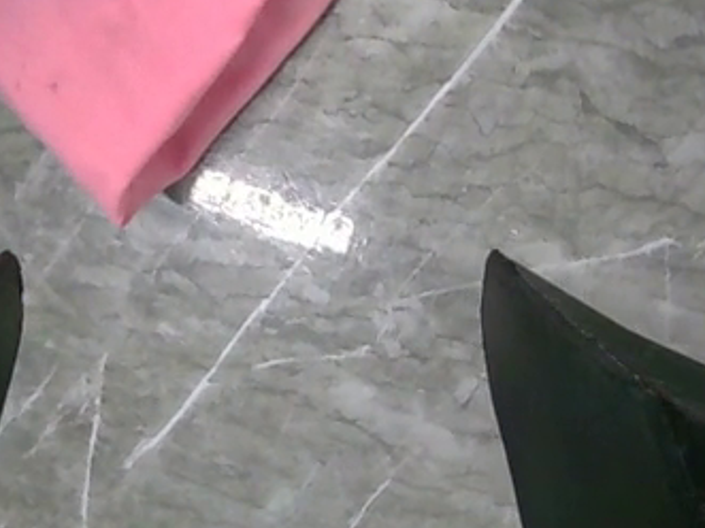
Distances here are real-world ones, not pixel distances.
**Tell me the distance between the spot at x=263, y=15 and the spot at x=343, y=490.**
17.5 cm

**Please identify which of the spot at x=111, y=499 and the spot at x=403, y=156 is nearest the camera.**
The spot at x=403, y=156

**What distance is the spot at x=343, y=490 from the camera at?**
32.2 cm

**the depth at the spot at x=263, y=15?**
26.4 cm

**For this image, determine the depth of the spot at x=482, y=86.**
27.2 cm

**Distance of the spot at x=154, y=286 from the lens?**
32.2 cm

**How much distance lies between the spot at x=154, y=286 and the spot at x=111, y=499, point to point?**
9.7 cm

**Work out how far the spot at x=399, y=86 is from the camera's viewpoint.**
27.8 cm

